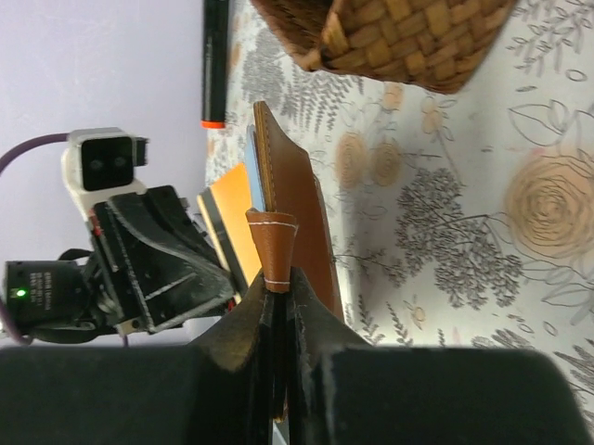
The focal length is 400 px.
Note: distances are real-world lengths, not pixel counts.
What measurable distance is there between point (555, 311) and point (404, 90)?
0.451 ft

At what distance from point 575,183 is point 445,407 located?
14.8 cm

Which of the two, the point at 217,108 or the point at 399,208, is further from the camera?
the point at 217,108

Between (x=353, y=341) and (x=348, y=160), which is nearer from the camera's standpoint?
(x=353, y=341)

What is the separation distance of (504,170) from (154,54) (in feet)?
2.282

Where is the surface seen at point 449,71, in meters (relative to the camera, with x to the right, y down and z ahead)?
(0.068, -0.067, 0.180)

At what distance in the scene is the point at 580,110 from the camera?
14.4 centimetres

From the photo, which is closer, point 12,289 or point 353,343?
point 353,343

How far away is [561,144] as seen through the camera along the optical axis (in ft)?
0.493

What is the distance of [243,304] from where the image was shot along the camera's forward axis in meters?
0.103

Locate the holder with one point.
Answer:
(308, 205)

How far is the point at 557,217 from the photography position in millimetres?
152

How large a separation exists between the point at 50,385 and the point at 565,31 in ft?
0.612

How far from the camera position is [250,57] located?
0.476 metres

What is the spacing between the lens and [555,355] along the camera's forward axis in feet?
0.498

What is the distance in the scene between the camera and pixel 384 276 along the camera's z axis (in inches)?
9.64

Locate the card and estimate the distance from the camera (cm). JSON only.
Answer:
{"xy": [228, 218], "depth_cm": 22.1}

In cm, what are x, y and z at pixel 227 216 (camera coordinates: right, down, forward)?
(-3.9, -0.3, 22.2)

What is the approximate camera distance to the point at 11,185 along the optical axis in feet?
2.159
